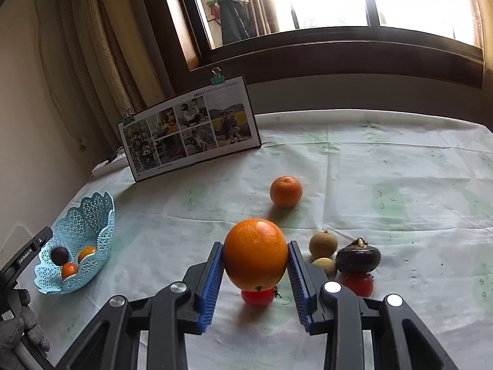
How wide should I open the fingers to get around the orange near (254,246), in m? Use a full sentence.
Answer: In reality, the orange near (254,246) is 0.034 m wide.
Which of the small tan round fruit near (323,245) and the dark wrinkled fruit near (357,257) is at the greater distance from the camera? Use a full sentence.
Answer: Of the two, the small tan round fruit near (323,245) and the dark wrinkled fruit near (357,257), the farther is the small tan round fruit.
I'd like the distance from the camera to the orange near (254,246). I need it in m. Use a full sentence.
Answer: The depth of the orange near (254,246) is 0.103 m.
